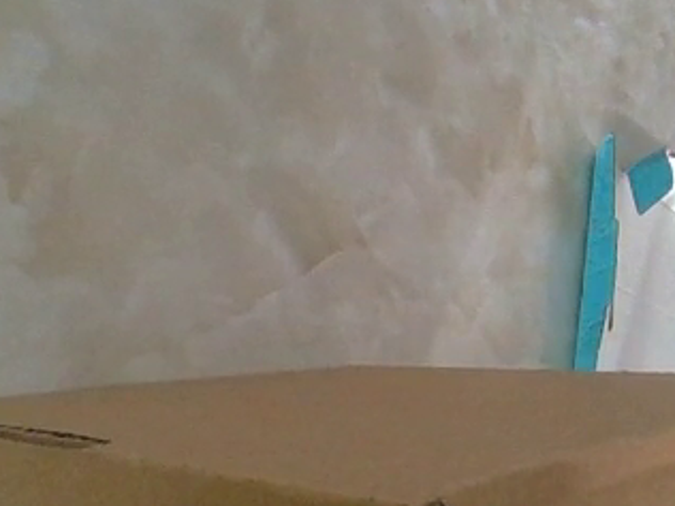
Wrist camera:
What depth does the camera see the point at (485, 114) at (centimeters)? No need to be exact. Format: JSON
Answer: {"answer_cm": 35}
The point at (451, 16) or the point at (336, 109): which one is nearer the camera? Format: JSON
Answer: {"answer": "point at (336, 109)"}
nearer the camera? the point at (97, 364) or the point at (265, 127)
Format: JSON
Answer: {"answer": "point at (97, 364)"}
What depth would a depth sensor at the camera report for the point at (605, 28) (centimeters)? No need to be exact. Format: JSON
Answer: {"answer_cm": 43}
